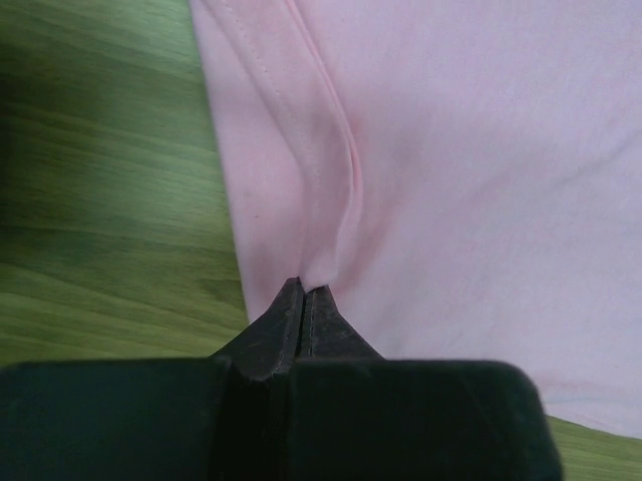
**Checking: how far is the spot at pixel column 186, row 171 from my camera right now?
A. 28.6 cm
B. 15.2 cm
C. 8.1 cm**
B. 15.2 cm

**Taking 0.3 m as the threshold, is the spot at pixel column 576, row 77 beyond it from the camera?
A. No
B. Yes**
A. No

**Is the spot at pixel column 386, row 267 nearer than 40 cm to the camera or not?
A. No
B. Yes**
B. Yes

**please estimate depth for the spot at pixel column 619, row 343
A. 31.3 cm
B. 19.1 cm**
B. 19.1 cm

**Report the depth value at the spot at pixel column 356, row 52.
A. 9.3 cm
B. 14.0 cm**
B. 14.0 cm

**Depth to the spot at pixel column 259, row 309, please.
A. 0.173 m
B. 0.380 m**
A. 0.173 m

